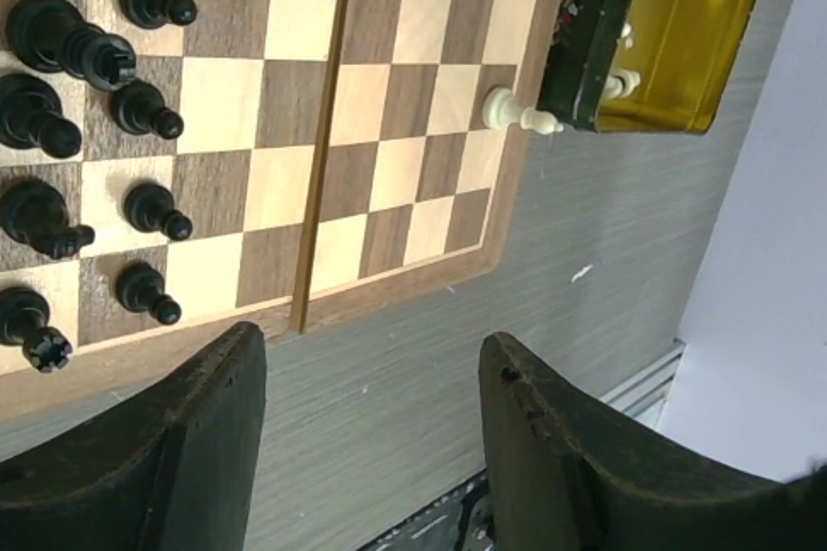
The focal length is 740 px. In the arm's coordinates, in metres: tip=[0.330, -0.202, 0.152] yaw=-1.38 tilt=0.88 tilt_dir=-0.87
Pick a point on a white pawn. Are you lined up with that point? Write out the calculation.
White pawn: at (504, 109)
Spot straight below the gripper: (100, 190)
Offset right in the picture ≈ 0.191 m
Offset up in the picture ≈ -0.015 m (measured parallel to the ground, though from here the point appears above the landing spot)
Picture right, in the arm's axes = (cos(yaw), sin(yaw)) = (cos(-1.38), sin(-1.38)) = (0.190, -0.982)
Picture up, in the arm's axes = (-sin(yaw), cos(yaw)) = (0.982, 0.190)
Move = offset right · picture right + offset up · picture up = 0.191 · (0.190, -0.982) + (-0.015) · (0.982, 0.190) = (0.022, -0.190) m
Target = tip + move = (0.330, -0.202) + (0.022, -0.190) = (0.352, -0.392) m
Length of the move = √(0.022² + (-0.190)²) = 0.191 m
Lined up (within 0.02 m)? 0.191 ≥ 0.02, so no
